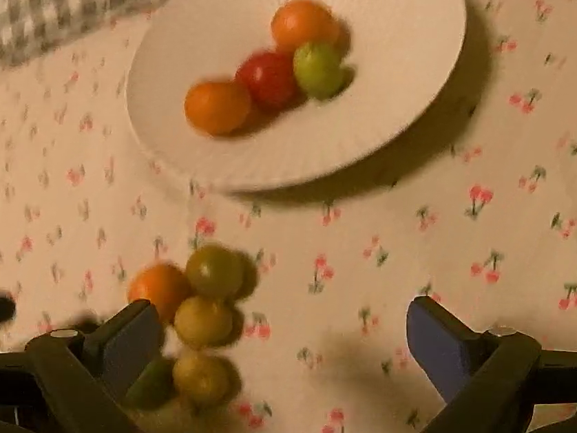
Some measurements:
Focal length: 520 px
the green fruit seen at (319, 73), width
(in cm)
2.7cm
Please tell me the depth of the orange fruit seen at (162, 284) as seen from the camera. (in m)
0.255m
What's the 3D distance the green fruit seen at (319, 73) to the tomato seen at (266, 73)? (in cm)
3.1cm
